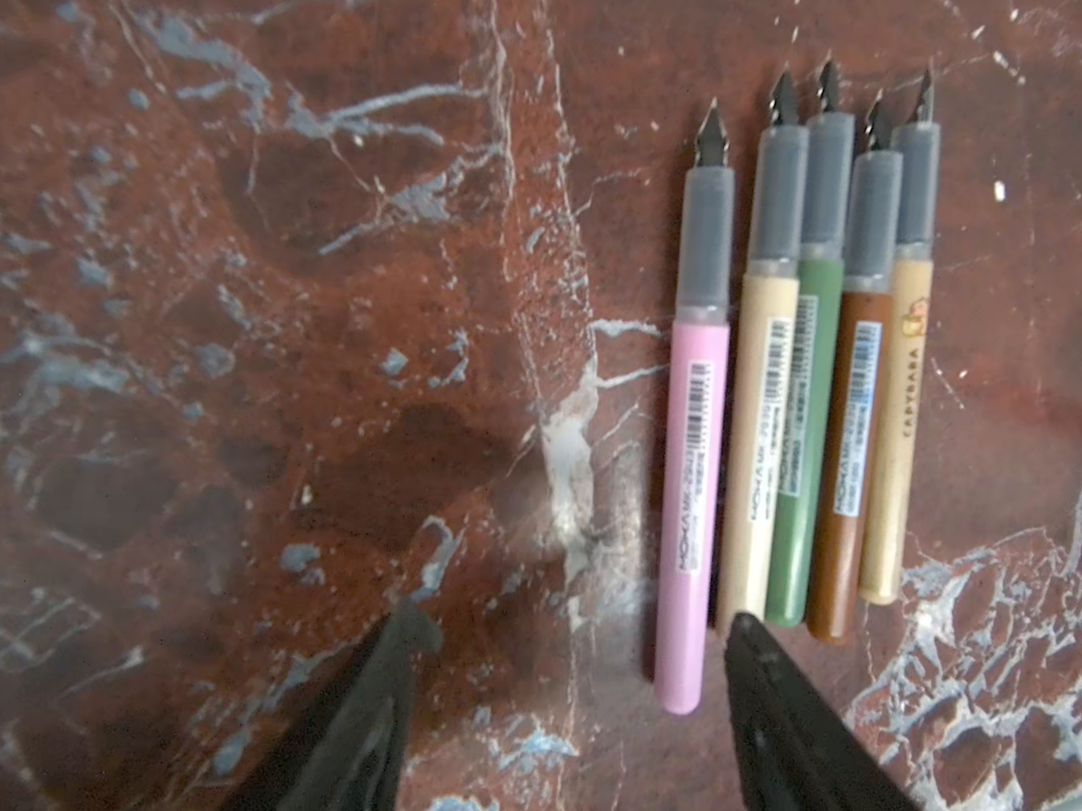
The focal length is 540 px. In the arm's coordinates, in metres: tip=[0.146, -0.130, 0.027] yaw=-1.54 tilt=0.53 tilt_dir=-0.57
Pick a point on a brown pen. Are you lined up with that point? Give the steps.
Brown pen: at (879, 165)
Where the gripper would land: (530, 590)
Offset right in the image ≈ 0.081 m
Offset up in the image ≈ 0.088 m
Image right, in the arm's axes = (cos(yaw), sin(yaw)) = (cos(-1.54), sin(-1.54)) = (0.031, -1.000)
Image up, in the arm's axes = (-sin(yaw), cos(yaw)) = (1.000, 0.031)
Move = offset right × image right + offset up × image up = 0.081 × (0.031, -1.000) + 0.088 × (1.000, 0.031) = (0.091, -0.078) m
Target = tip + move = (0.146, -0.130) + (0.091, -0.078) = (0.237, -0.208) m
Distance to move = √(0.091² + (-0.078)²) = 0.120 m
Lined up (within 0.02 m)? 0.120 ≥ 0.02, so no
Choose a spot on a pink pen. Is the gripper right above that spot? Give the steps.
Pink pen: at (702, 332)
Where the gripper would land: (530, 590)
Offset right in the image ≈ 0.035 m
Offset up in the image ≈ 0.051 m
Image right, in the arm's axes = (cos(yaw), sin(yaw)) = (cos(-1.54), sin(-1.54)) = (0.031, -1.000)
Image up, in the arm's axes = (-sin(yaw), cos(yaw)) = (1.000, 0.031)
Move = offset right × image right + offset up × image up = 0.035 × (0.031, -1.000) + 0.051 × (1.000, 0.031) = (0.052, -0.033) m
Target = tip + move = (0.146, -0.130) + (0.052, -0.033) = (0.198, -0.163) m
Distance to move = √(0.052² + (-0.033)²) = 0.062 m
Lined up (within 0.02 m)? 0.062 ≥ 0.02, so no
